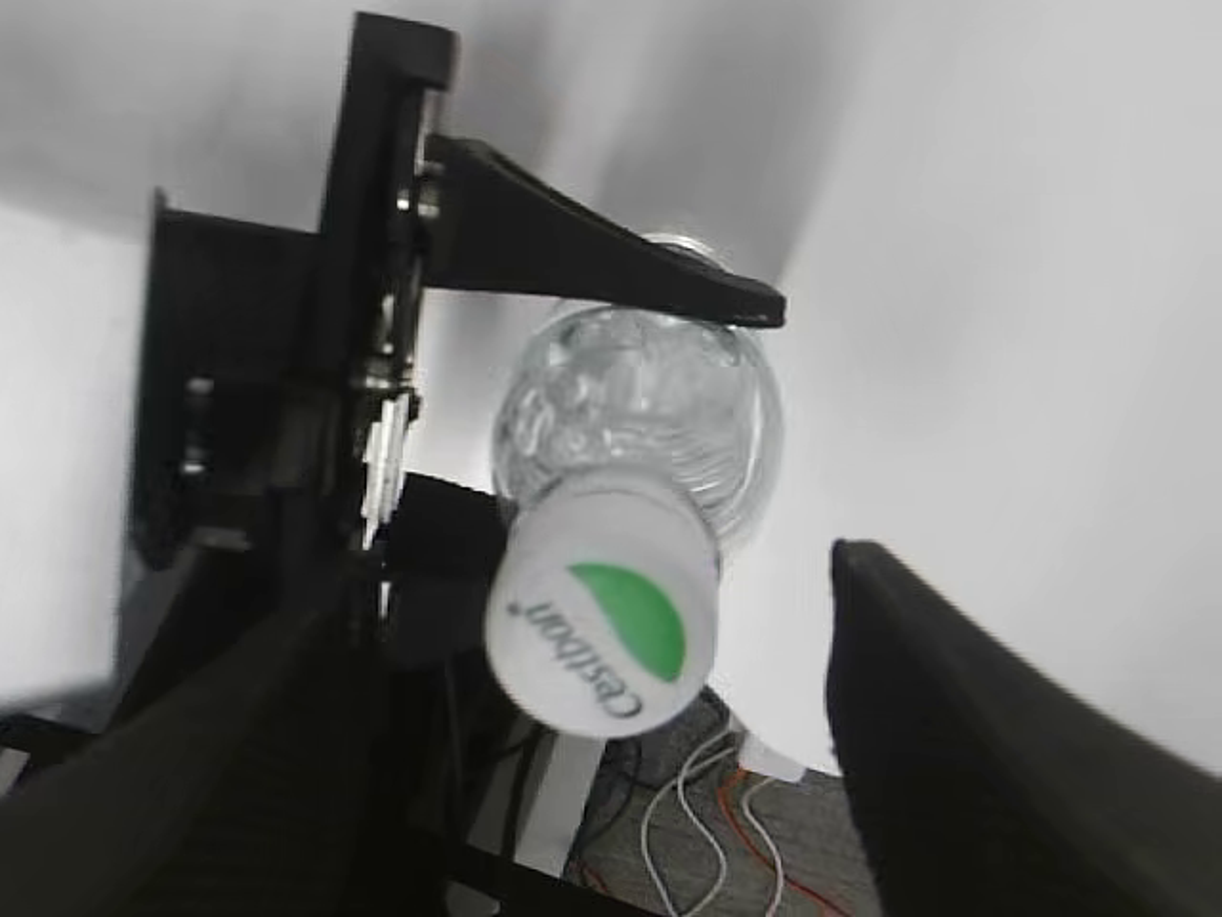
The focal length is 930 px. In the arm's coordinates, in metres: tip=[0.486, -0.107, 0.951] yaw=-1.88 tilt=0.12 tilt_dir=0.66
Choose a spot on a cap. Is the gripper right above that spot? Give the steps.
Cap: at (602, 616)
Where the gripper would land: (606, 620)
Gap right in the picture: about -0.001 m
Gap up in the picture: about 0.001 m
Picture right, in the arm's axes = (cos(yaw), sin(yaw)) = (cos(-1.88), sin(-1.88)) = (-0.304, -0.953)
Picture up, in the arm's axes = (-sin(yaw), cos(yaw)) = (0.953, -0.304)
Move = gap right * picture right + gap up * picture up = -0.001 * (-0.304, -0.953) + 0.001 * (0.953, -0.304) = (0.001, 0.001) m
Goal = tip + move = (0.486, -0.107) + (0.001, 0.001) = (0.487, -0.106) m
Distance to move = sqrt(0.001^2 + 0.001^2) = 0.001 m
Lined up (within 0.02 m)? 0.001 < 0.02, so yes
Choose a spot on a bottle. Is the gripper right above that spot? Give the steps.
Bottle: at (642, 411)
Where the gripper would land: (606, 620)
Gap right in the picture: about 0.001 m
Gap up in the picture: about 0.006 m
Picture right, in the arm's axes = (cos(yaw), sin(yaw)) = (cos(-1.88), sin(-1.88)) = (-0.304, -0.953)
Picture up, in the arm's axes = (-sin(yaw), cos(yaw)) = (0.953, -0.304)
Move = gap right * picture right + gap up * picture up = 0.001 * (-0.304, -0.953) + 0.006 * (0.953, -0.304) = (0.005, -0.003) m
Goal = tip + move = (0.486, -0.107) + (0.005, -0.003) = (0.491, -0.110) m
Distance to move = sqrt(0.005^2 + (-0.003)^2) = 0.006 m
Lined up (within 0.02 m)? 0.006 < 0.02, so yes
